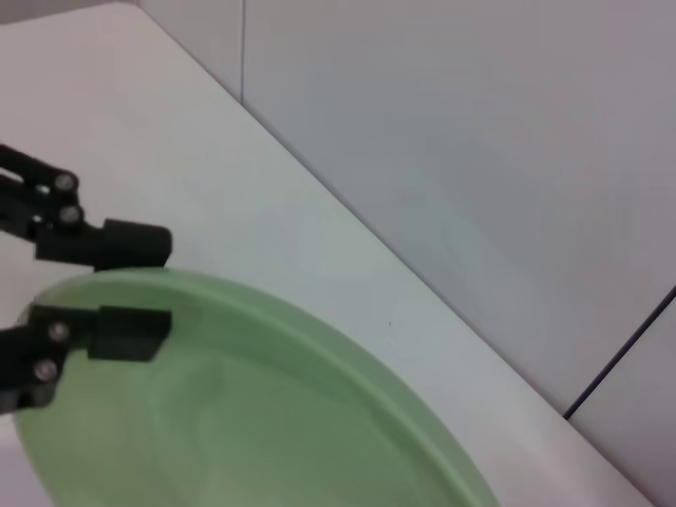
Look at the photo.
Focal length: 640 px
Question: What depth would a depth sensor at the camera report for the point at x=124, y=138? (Unit: cm)
Answer: 47.3

Question: Looking at this photo, would you say the point at x=562, y=18 is nearer to the camera than the point at x=12, y=261? Reply YES or NO.
Answer: YES

Question: What's the as-the-crow-flies distance from the point at x=382, y=127 to the point at x=562, y=18? (Unit: cm)
Answer: 14.3

Question: What depth does the camera see the point at x=382, y=127 at? (Unit: cm)
Answer: 41.2

Question: Estimate the camera's range to the point at x=593, y=395. (Unit: cm)
Answer: 36.7

Question: Between the point at x=653, y=479 and the point at x=165, y=119, which is nearer the lens?
Answer: point at x=653, y=479

Question: How far is it from the point at x=593, y=395 over to the point at x=653, y=479? (Unit: cm)
Answer: 5.4

